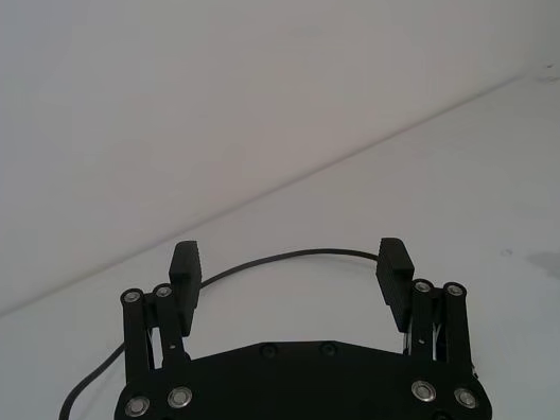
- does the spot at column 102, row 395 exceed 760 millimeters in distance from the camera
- no
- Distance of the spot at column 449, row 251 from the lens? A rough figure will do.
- 359 millimeters
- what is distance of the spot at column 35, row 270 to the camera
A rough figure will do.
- 393 millimeters
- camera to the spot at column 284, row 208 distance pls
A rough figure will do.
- 474 millimeters
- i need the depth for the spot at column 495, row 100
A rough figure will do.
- 633 millimeters
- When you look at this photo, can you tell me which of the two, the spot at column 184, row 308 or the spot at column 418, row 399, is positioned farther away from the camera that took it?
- the spot at column 184, row 308
